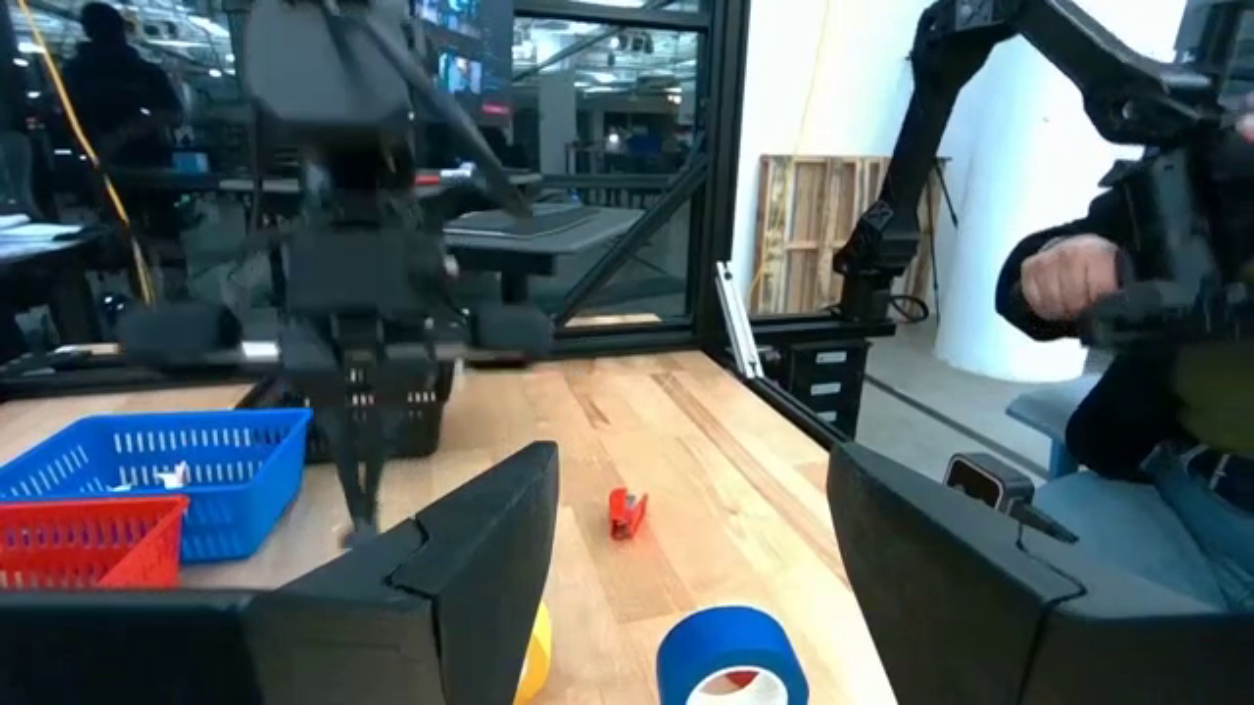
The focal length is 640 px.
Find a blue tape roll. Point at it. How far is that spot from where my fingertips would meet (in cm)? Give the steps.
Where the fingertips would meet: pixel (691, 469), depth ≈ 11.0 cm
Blue tape roll: pixel (729, 637), depth ≈ 26.4 cm
Forward = object depth − fingertip depth = 26.4 − 11.0 = 15.4 cm
Right of the fingertips ≈ 3.0 cm
Down from the fingertips ≈ 9.8 cm
Distance = √(forward² + right² + down²) = √(15.4² + 3.0² + 9.8²) = 18.5 cm
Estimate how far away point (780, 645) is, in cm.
26.5
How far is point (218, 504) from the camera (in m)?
0.365
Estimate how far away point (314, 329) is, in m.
0.284
